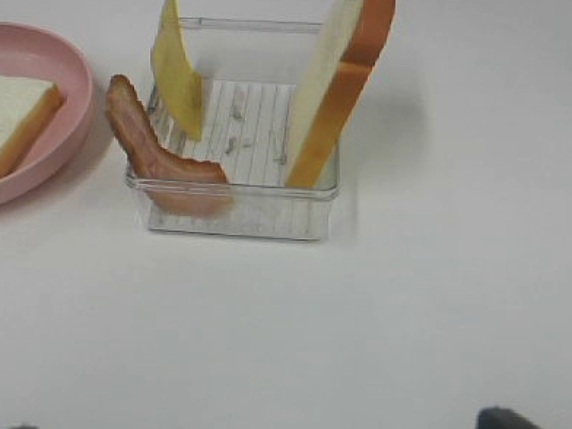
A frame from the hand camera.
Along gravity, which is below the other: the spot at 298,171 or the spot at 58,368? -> It's the spot at 58,368.
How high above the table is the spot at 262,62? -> Its height is 1.7 cm.
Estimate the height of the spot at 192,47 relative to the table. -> Its height is 2.7 cm.
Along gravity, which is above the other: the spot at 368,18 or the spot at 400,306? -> The spot at 368,18 is higher.
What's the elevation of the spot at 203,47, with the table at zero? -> Its height is 2.7 cm.
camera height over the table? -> The camera is at 35.0 cm.
